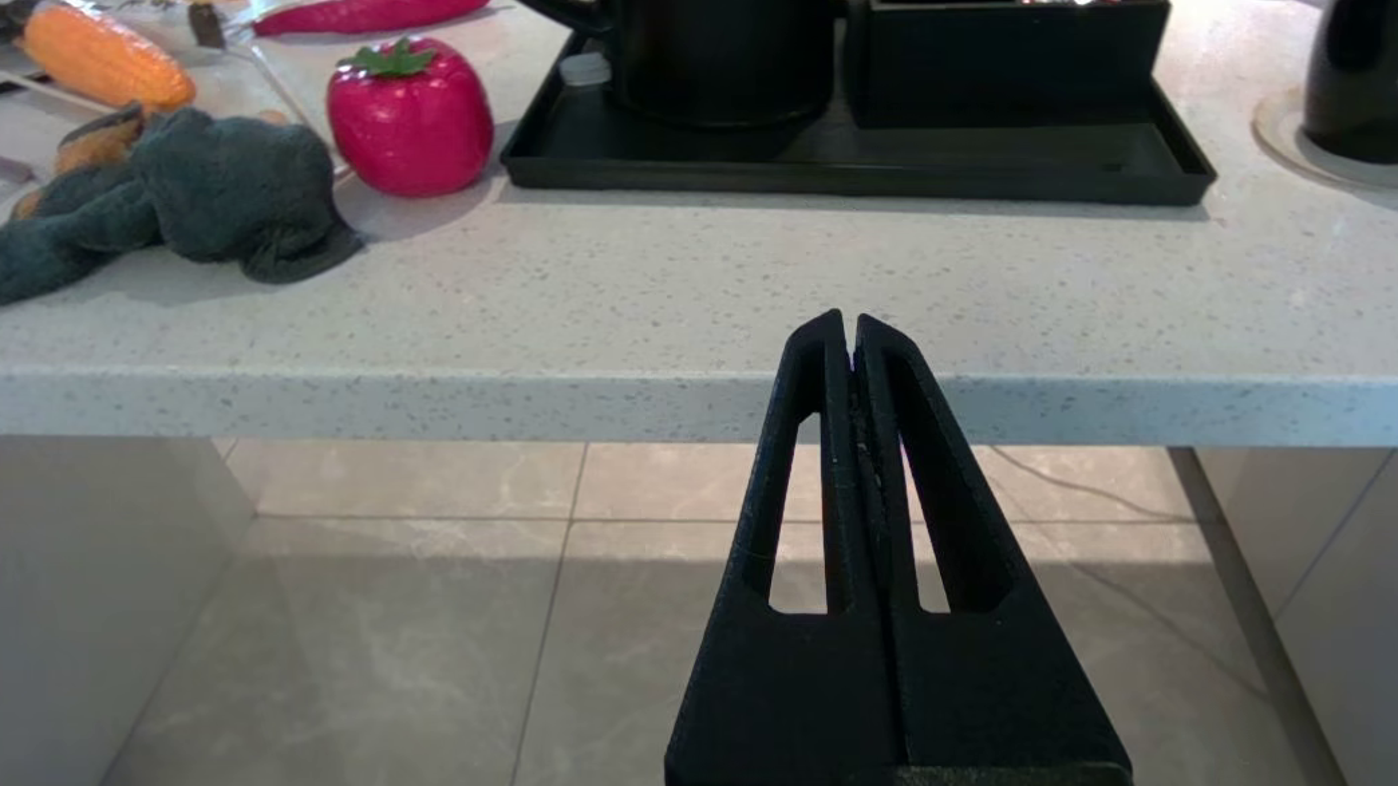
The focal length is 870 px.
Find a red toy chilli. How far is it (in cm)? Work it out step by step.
Pixel: (407, 101)
Edge pixels: (390, 43), (429, 194)
Size in the image = √((429 - 390)² + (194 - 43)²) = 156 px
Physical size ≈ 7.1 cm
Distance = focal length · physical size / size in the image = 870 · 7.1 / 156 = 39.6 cm
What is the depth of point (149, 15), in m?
0.540
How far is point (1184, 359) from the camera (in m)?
0.356
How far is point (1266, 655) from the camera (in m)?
1.132
